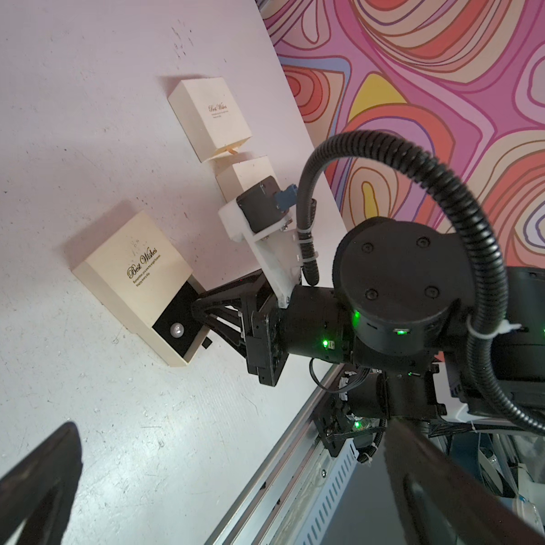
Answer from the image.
teleop check: sideways distance from claw to the box near <204, 105>? -> 3.2 centimeters left.
What forward advance puts the fingertips level with the box near <204, 105>? -> About 38.6 centimeters.
Quick one: in the hand's frame, is the box near <204, 105> up or down from the tool line, and how far? -> 8.5 centimeters up.
